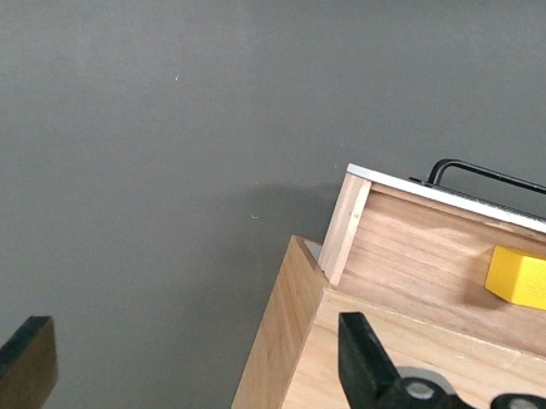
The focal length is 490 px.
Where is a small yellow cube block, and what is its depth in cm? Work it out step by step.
Pixel: (531, 281)
Opposite edges: (520, 303), (532, 255)
Size in pixels = sqrt((532 - 520)^2 + (303 - 255)^2) = 49 px
True size: about 4.9 cm
Depth = focal length * true size / size in pixels = 490 * 4.9 / 49 = 49.0 cm
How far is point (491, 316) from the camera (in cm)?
52.1
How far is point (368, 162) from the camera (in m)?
0.633
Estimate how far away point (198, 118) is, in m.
0.625
